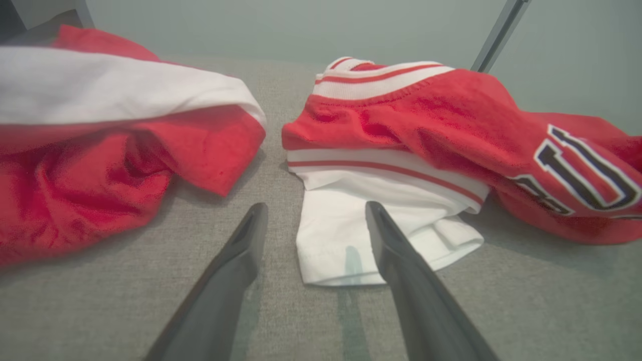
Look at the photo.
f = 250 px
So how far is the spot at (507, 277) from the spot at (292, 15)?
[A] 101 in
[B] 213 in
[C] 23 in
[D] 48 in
C
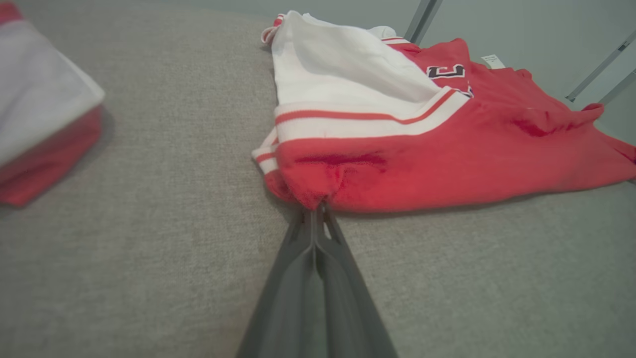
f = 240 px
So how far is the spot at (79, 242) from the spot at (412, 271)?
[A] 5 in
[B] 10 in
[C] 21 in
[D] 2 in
A
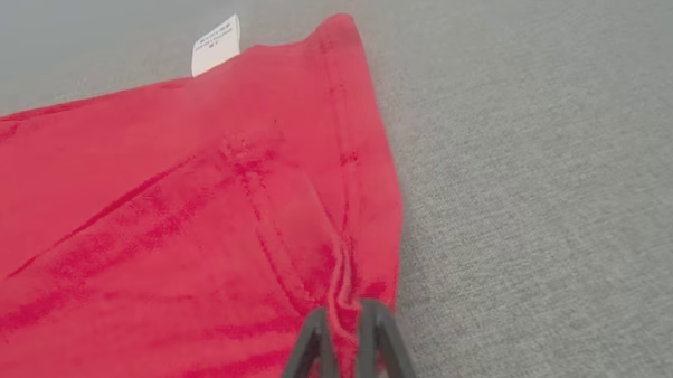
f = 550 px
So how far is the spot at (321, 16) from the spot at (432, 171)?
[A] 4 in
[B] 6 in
B
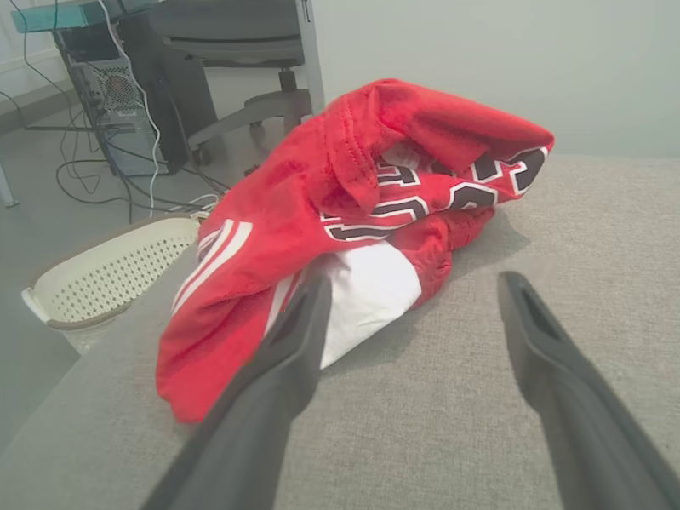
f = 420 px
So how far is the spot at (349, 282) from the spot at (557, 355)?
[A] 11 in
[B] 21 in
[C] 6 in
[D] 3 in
C
